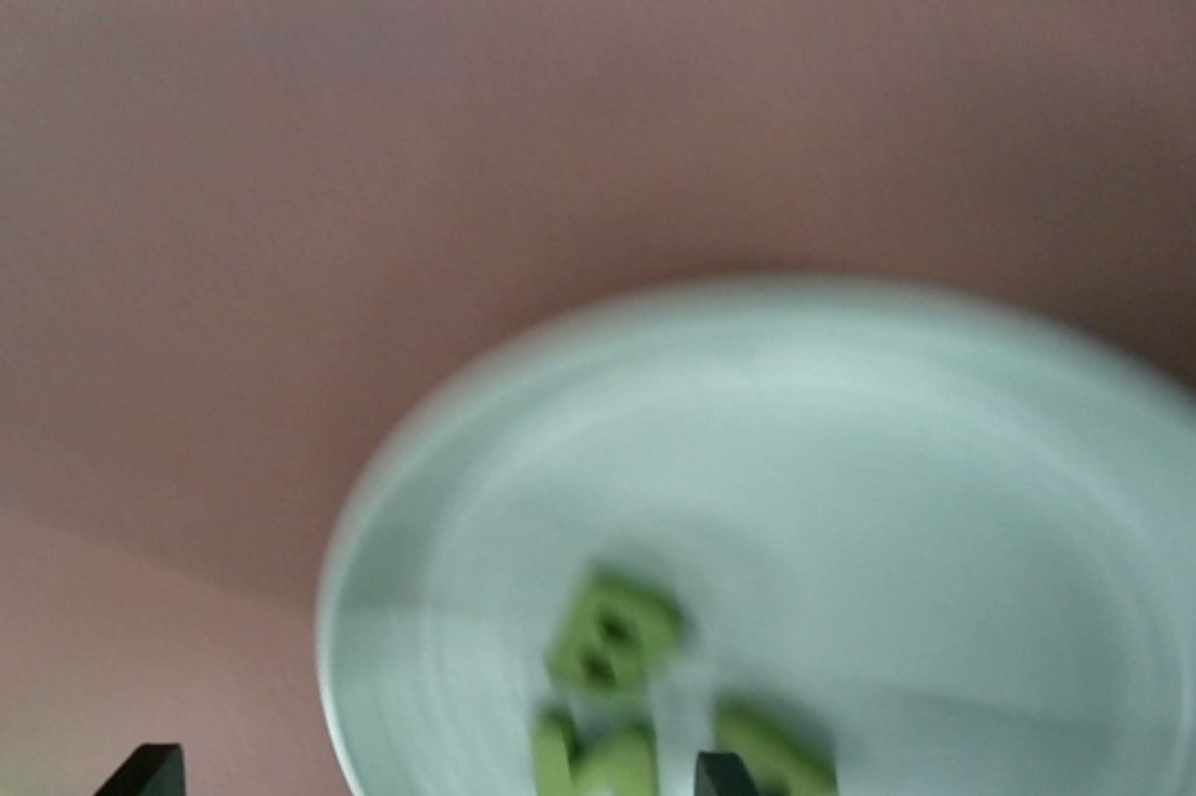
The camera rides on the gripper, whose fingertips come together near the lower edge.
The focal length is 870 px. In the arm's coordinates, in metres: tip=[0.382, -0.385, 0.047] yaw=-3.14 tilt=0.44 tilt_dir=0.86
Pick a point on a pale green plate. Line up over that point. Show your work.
Pale green plate: pixel (891, 482)
Going straight down, the gripper lands at: (511, 647)
Gap right in the picture ≈ 0.076 m
Gap up in the picture ≈ 0.053 m
Picture right, in the arm's axes = (cos(yaw), sin(yaw)) = (cos(-3.14), sin(-3.14)) = (-1.000, -0.002)
Picture up, in the arm's axes = (-sin(yaw), cos(yaw)) = (0.002, -1.000)
Move = gap right · picture right + gap up · picture up = 0.076 · (-1.000, -0.002) + 0.053 · (0.002, -1.000) = (-0.076, -0.053) m
Target = tip + move = (0.382, -0.385) + (-0.076, -0.053) = (0.306, -0.438) m
Distance to move = √((-0.076)² + (-0.053)²) = 0.093 m
Lined up before moving (within 0.02 m)? 0.093 ≥ 0.02, so no
